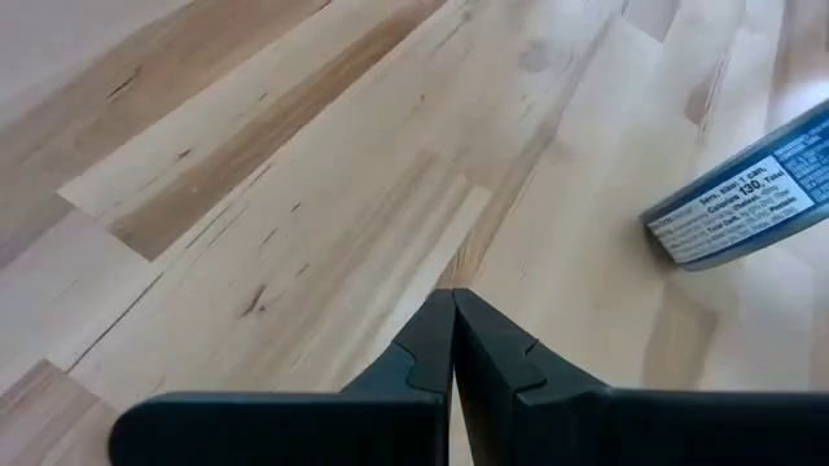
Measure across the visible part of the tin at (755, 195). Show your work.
Actual span ≈ 3.5 cm
Edges: (732, 157), (782, 239)
Span in pixels = √((782 - 732)² + (239 - 157)²) = 96 px
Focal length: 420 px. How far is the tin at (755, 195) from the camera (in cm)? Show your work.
Distance = focal length · actual span / span in pixels = 420 · 3.5 / 96 = 15.3 cm
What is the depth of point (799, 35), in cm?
36.6
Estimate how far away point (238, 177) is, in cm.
17.1
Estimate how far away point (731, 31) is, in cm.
33.7
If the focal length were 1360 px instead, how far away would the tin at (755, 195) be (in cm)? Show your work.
Distance = focal length · actual span / span in pixels = 1360 · 3.5 / 96 = 49.6 cm
